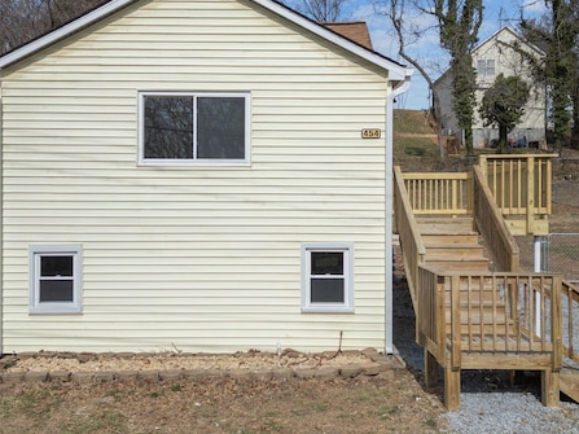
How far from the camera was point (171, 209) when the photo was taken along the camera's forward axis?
9288 millimetres

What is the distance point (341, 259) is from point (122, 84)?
4.12m

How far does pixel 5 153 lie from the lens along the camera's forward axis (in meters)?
9.15

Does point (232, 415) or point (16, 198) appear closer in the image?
point (232, 415)

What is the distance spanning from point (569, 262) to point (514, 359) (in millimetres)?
12561

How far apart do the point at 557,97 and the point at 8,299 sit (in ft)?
116

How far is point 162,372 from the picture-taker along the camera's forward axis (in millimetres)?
8327

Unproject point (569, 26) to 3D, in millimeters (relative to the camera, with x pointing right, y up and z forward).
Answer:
(16231, 11053, 36523)

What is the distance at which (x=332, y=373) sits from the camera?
27.6ft

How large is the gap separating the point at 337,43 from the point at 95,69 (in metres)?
3.56

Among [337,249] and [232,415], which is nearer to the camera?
[232,415]

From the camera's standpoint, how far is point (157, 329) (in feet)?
30.5

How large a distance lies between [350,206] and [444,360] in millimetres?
2841

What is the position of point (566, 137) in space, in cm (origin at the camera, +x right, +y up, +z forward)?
(1704, 487, 3897)

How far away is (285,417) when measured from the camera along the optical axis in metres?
7.16

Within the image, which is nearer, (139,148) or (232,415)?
(232,415)

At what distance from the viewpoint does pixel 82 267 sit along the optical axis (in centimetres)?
922

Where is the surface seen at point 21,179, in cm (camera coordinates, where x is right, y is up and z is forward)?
(-392, 55, 919)

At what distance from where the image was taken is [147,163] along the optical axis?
30.2 feet

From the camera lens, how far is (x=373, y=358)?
8920 millimetres

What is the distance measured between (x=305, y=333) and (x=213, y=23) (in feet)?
15.5
